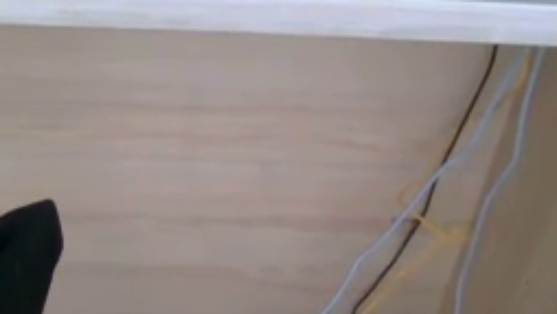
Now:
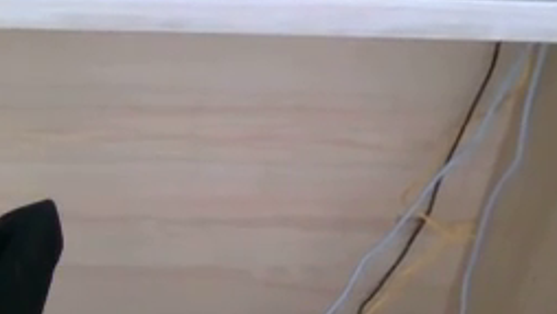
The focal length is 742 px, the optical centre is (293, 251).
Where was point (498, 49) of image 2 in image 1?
[496, 51]
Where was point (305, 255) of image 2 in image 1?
[301, 255]
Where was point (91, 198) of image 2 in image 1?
[86, 196]
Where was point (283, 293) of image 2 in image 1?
[278, 292]
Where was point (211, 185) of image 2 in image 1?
[207, 184]
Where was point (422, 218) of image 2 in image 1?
[417, 219]
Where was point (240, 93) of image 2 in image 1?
[237, 92]
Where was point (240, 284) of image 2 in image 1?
[234, 283]
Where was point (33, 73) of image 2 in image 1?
[30, 69]
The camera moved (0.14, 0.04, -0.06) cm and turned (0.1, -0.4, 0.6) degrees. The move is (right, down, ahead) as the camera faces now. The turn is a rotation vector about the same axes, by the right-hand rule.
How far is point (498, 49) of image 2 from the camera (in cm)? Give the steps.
In image 1: (496, 51)
Lens distortion: small
With the camera's turn undone = (496, 51) rotated by (-0.1, 0.4, -0.6) degrees = (499, 50)
Disparity in x = 499 - 498 = 1 px, too small to triangulate
Estimated depth: about 86.4 cm
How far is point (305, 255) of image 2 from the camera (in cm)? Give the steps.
In image 1: (301, 255)
Lens distortion: small
With the camera's turn undone = (301, 255) rotated by (-0.1, 0.4, -0.6) degrees = (306, 256)
Disparity in x = 306 - 305 = 1 px, too small to triangulate
Estimated depth: about 112.8 cm
